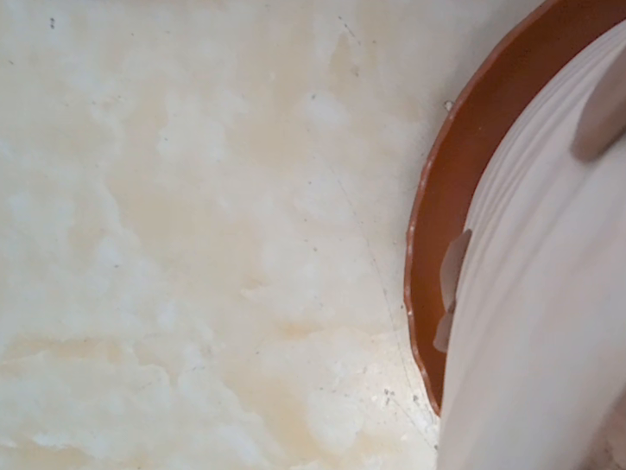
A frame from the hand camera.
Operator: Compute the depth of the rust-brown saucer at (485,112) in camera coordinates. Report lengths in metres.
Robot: Maybe 0.188 metres.
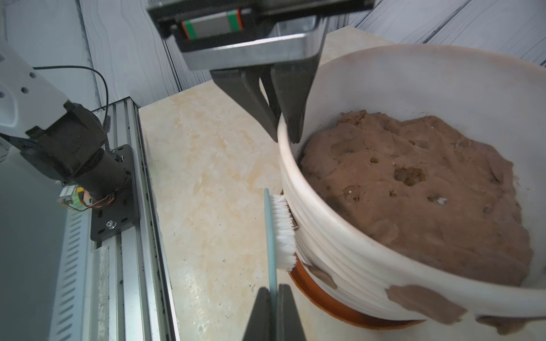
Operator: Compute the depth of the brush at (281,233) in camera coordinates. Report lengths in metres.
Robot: Maybe 0.110 metres.
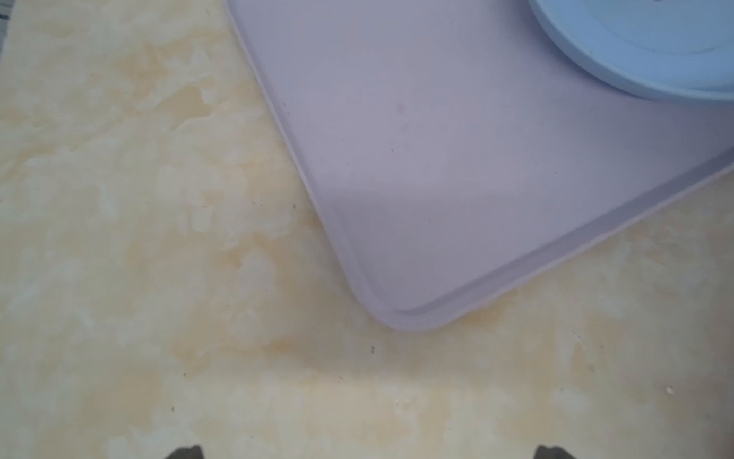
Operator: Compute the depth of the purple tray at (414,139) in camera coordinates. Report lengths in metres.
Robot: Maybe 0.211 metres.
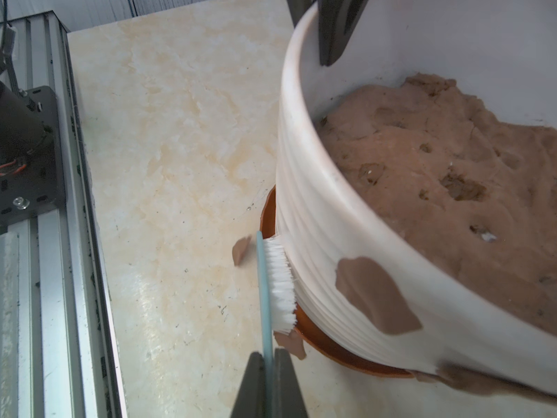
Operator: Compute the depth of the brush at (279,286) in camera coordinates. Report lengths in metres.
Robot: Maybe 0.105 metres.
